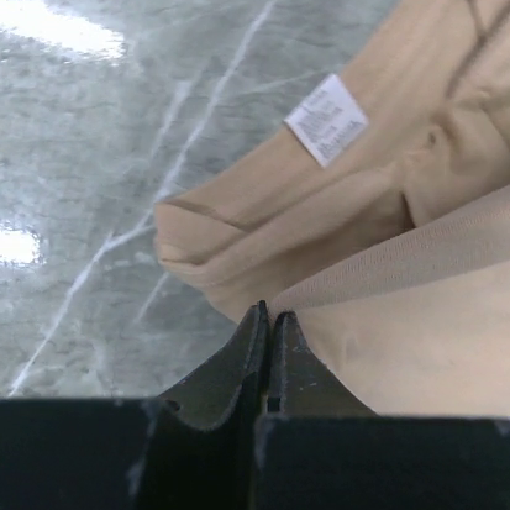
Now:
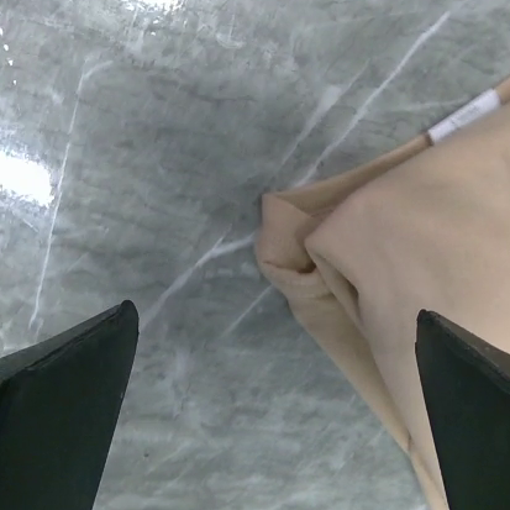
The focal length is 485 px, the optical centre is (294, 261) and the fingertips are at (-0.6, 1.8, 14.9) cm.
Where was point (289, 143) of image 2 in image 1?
[154, 137]
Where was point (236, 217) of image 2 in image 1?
[120, 211]
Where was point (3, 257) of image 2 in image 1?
out of view
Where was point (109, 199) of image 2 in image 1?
out of view
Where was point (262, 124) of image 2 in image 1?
[124, 124]
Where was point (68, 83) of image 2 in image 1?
out of view
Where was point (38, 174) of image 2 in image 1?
out of view
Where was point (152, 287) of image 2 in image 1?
[57, 286]
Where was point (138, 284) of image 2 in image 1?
[43, 286]
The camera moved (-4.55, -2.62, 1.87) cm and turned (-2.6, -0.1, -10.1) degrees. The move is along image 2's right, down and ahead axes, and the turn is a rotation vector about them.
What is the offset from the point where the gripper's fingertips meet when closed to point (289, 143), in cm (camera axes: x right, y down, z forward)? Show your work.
Same point in image 1: (154, 137)
Lens distortion: small
Without the rotation = (154, 137) rotated by (2.6, 0.1, 10.1) degrees = (179, 90)
Shift in x = 179 − 289 = -110 px
Pixels from centre = 179 − 294 = -115 px
Depth = (focal length × move right − pixels from centre × move ahead) / shift = (485 × (-4.55) − (-115) × 1.87) / (-110) = (-2206.75 − (-215.05)) / (-110) = -1991.7 / (-110) = 18.1 cm
Right of the camera = (x − centre x) × depth / focal length = (289 − 294) × 18.1 / 485 = -0.2 cm
Down from the camera = (y − centre y) × depth / focal length = (143 − 261) × 18.1 / 485 = -4.4 cm
Offset = (right, down, depth) − fingertips = (-0.2, -4.4, 18.1) − (-0.6, 1.8, 14.9) = (0.4, -6.2, 3.2) cm
Is that point where the fingertips would close? no
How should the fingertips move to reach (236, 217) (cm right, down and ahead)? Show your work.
Same point in image 1: (120, 211)
Lens distortion: small
Without the rotation = (120, 211) rotated by (2.6, 0.1, 10.1) degrees = (133, 159)
Shift in x = 133 − 236 = -103 px
Pixels from centre = 133 − 294 = -161 px
Depth = (focal length × move right − pixels from centre × move ahead) / shift = (485 × (-4.55) − (-161) × 1.87) / (-103) = (-2206.75 − (-301.07)) / (-103) = -1905.68 / (-103) = 18.5 cm
Right of the camera = (x − centre x) × depth / focal length = (236 − 294) × 18.5 / 485 = -2.2 cm
Down from the camera = (y − centre y) × depth / focal length = (217 − 261) × 18.5 / 485 = -1.7 cm
Offset = (right, down, depth) − fingertips = (-2.2, -1.7, 18.5) − (-0.6, 1.8, 14.9) = (-1.6, -3.5, 3.6) cm
Is that point where the fingertips would close? no
